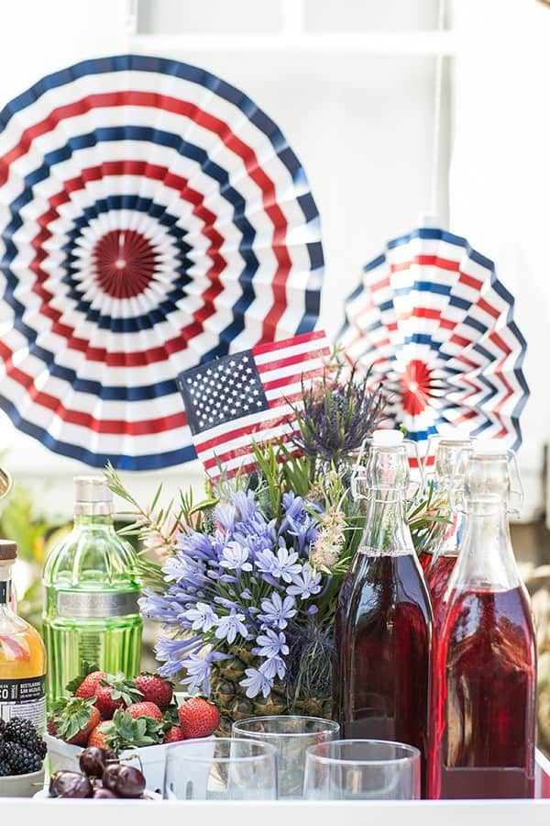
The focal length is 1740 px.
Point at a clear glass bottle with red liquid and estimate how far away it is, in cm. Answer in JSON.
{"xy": [383, 612], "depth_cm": 143.8}
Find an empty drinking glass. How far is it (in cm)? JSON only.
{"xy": [362, 771], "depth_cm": 129.8}
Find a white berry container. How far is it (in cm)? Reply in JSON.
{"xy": [130, 756], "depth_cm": 143.4}
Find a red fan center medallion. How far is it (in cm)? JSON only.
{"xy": [124, 262], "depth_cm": 185.4}
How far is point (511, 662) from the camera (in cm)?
136.8
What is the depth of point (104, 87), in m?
1.821
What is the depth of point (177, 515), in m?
1.637
